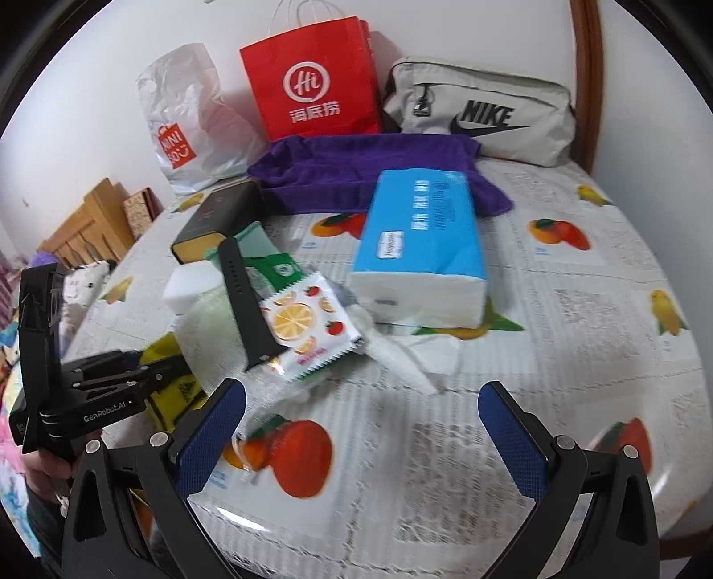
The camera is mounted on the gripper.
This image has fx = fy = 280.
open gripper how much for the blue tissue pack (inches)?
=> 3.3
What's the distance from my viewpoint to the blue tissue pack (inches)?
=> 7.0
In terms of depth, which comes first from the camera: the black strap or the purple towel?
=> black strap
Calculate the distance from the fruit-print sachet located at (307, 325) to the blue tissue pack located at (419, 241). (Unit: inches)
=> 3.6
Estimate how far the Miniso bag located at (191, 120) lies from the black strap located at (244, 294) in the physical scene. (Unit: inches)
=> 17.1
